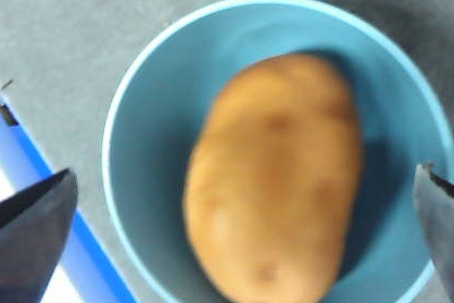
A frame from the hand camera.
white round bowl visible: no
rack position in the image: no rack visible
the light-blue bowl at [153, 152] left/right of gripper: left
